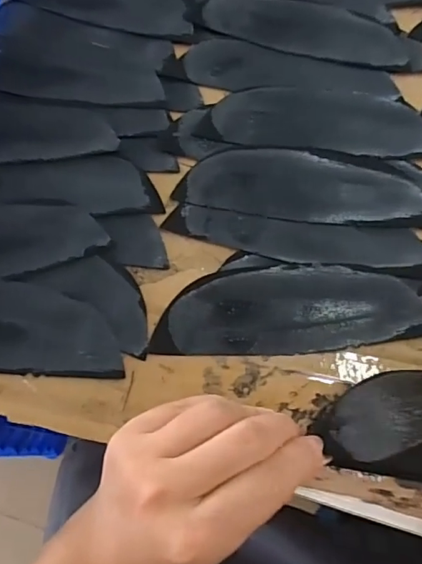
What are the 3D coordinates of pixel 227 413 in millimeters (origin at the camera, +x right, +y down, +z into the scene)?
(7, 57, 219)

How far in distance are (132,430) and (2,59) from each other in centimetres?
25.9

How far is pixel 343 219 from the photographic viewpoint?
0.934 feet

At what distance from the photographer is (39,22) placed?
0.326m

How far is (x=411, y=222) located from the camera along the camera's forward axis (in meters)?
0.284

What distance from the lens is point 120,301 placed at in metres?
0.267

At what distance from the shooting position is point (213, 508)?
0.198 m

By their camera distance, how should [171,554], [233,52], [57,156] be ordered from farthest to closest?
[233,52] → [57,156] → [171,554]

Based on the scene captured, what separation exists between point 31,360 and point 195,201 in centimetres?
12.6

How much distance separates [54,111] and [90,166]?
46 millimetres

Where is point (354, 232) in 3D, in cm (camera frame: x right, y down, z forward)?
(8.2, -2.9, 28.4)

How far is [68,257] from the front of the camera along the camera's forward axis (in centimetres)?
27.3

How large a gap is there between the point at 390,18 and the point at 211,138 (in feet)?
0.517

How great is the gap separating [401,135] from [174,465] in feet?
0.759

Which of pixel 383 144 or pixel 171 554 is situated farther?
pixel 383 144

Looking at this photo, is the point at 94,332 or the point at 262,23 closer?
the point at 94,332

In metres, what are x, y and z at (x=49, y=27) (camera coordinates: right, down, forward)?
(-0.112, -0.175, 0.323)

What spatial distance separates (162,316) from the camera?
266 millimetres

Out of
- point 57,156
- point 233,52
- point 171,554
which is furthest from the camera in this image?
point 233,52

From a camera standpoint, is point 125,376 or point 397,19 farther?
point 397,19

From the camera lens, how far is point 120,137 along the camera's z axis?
11.62 inches

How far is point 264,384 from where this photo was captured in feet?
0.849

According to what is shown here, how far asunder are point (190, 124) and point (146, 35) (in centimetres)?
7.7
